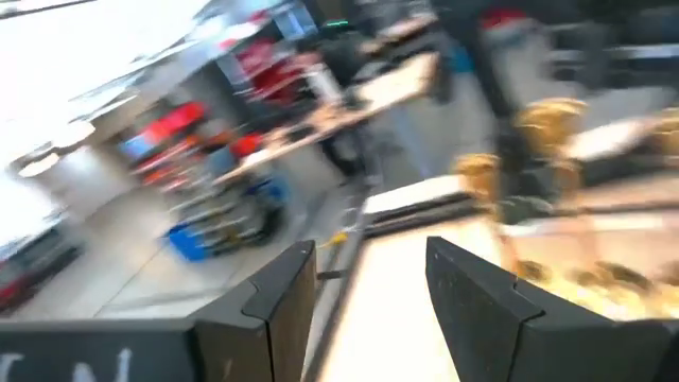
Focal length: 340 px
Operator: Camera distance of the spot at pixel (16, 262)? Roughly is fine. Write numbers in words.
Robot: Four hundred eighty-one centimetres.
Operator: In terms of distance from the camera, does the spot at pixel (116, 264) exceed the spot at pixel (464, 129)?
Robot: Yep.
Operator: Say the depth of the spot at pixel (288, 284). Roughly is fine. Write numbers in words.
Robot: Seven centimetres.
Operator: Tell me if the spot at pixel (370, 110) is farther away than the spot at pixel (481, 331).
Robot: Yep.
